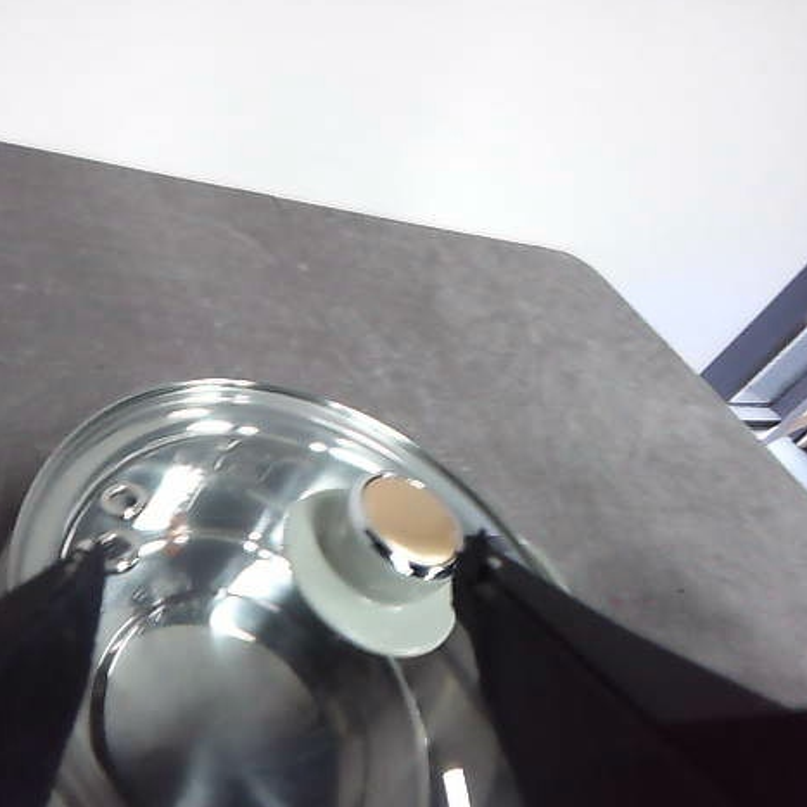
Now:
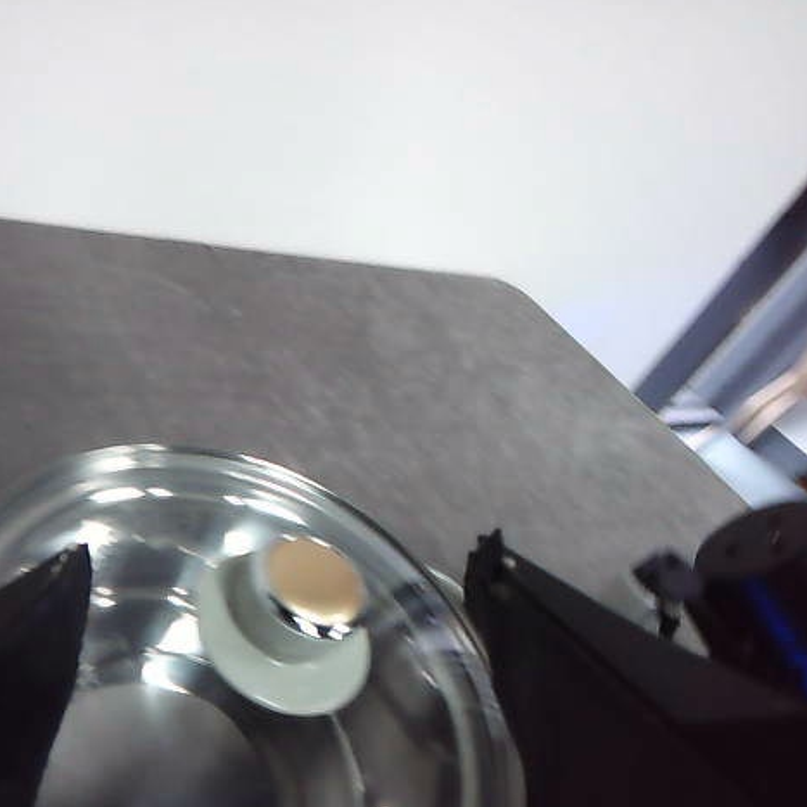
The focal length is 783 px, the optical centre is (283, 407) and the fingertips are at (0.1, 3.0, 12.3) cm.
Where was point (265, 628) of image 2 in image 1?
[358, 562]
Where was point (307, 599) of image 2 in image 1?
[403, 536]
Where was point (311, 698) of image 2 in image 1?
[396, 641]
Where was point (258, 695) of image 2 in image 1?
[346, 630]
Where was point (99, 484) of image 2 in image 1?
[186, 416]
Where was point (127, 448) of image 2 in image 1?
[214, 382]
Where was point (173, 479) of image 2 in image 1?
[257, 418]
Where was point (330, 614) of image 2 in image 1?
[427, 553]
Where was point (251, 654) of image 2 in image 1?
[341, 588]
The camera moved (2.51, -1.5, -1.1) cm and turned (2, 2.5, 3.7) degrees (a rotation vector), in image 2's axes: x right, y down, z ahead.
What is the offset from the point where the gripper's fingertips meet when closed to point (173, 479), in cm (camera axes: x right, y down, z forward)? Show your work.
Same point in image 1: (257, 418)
Lens distortion: small
Without the rotation = (257, 418) rotated by (-2, -2.5, -3.7) degrees = (224, 448)
Parallax in x = 224 − 173 = 51 px
Pixels from centre = 224 − 283 = -59 px
Depth = (focal length × move right − pixels from centre × move ahead) ÷ parallax = (783 × 2.51 − (-59) × (-1.1)) ÷ 51 = (1965.33 − 64.9) ÷ 51 = 1900.43 ÷ 51 = 37.3 cm
Right of the camera = (x − centre x) × depth ÷ focal length = (173 − 283) × 37.3 ÷ 783 = -5.2 cm
Down from the camera = (y − centre y) × depth ÷ focal length = (479 − 407) × 37.3 ÷ 783 = 3.4 cm
From the fingertips = (right, down, depth) − fingertips = (-5.2, 3.4, 37.3) − (0.1, 3.0, 12.3) = (-5.3, 0.4, 25.0) cm
Between the fingers? no
